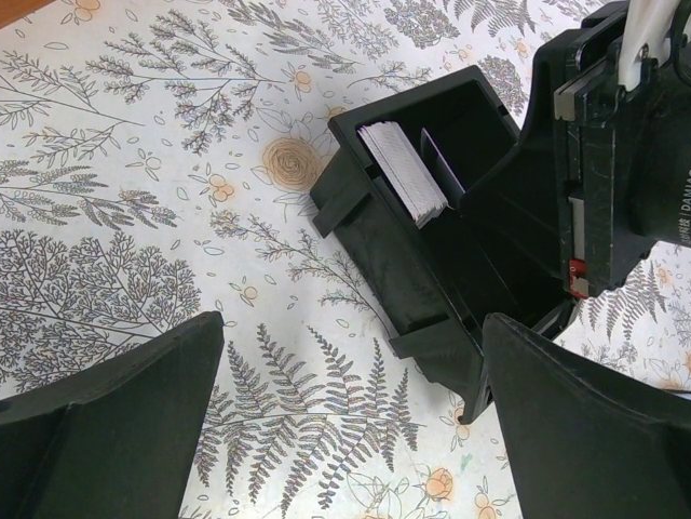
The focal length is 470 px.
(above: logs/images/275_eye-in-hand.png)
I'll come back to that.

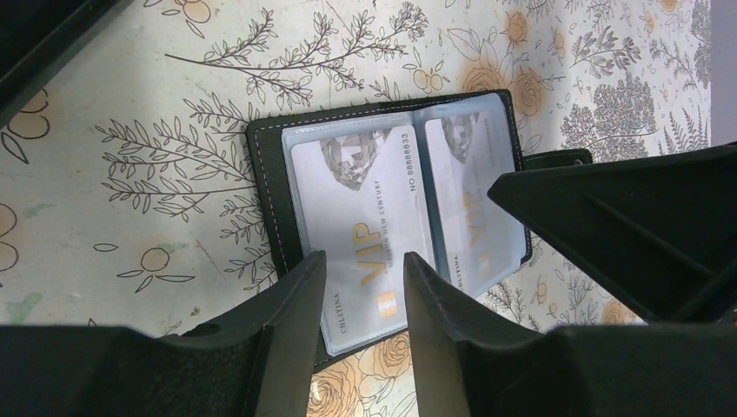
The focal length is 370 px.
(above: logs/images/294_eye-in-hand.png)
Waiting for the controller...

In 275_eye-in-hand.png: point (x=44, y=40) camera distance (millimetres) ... 272
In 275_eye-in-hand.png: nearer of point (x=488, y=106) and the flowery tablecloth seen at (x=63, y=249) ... flowery tablecloth seen at (x=63, y=249)
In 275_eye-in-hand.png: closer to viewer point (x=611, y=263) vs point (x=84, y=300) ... point (x=611, y=263)
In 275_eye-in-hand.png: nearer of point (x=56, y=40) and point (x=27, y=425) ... point (x=27, y=425)
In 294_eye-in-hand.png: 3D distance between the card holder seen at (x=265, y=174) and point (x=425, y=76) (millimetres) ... 97
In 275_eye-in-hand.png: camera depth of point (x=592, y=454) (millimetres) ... 79
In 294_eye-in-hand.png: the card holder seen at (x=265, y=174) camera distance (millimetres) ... 141
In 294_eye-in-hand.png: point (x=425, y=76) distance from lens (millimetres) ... 186
